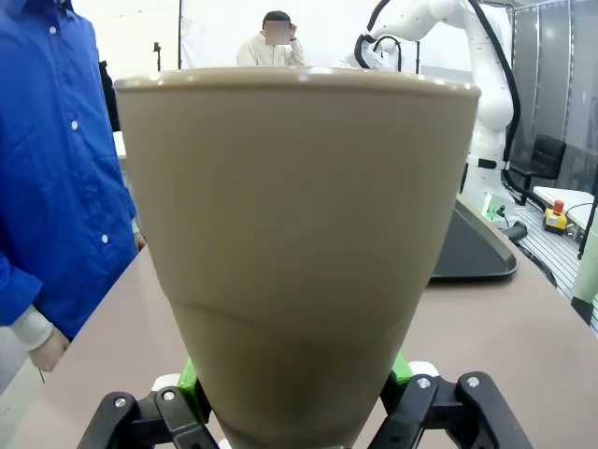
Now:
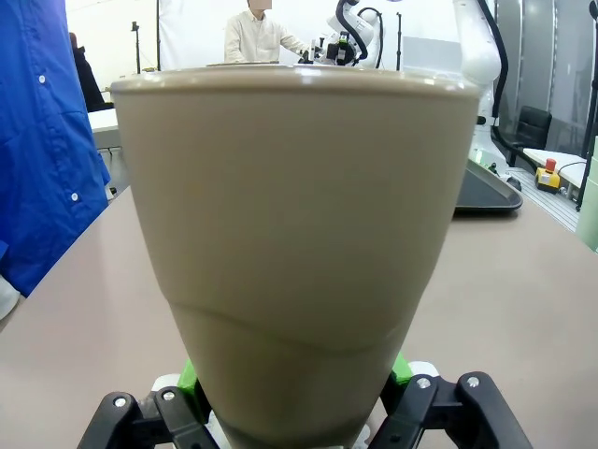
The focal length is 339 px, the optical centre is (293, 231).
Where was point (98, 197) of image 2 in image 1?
[126, 236]
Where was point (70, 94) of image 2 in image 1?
[101, 139]
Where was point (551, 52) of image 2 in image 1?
[567, 80]
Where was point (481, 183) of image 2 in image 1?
[482, 243]
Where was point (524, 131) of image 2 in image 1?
[538, 160]
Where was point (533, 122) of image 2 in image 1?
[547, 150]
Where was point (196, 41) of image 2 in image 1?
[218, 63]
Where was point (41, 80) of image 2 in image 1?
[74, 127]
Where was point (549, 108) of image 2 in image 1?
[564, 136]
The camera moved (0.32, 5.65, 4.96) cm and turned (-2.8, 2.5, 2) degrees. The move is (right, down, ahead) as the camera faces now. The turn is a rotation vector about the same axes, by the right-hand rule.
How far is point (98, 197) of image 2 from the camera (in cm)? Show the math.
Same point in image 1: (126, 236)
Lens distortion: too large to triangulate
Estimated depth ≈ 57.2 cm
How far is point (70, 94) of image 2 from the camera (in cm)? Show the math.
Same point in image 1: (101, 139)
Lens distortion: too large to triangulate
Estimated depth ≈ 48.2 cm
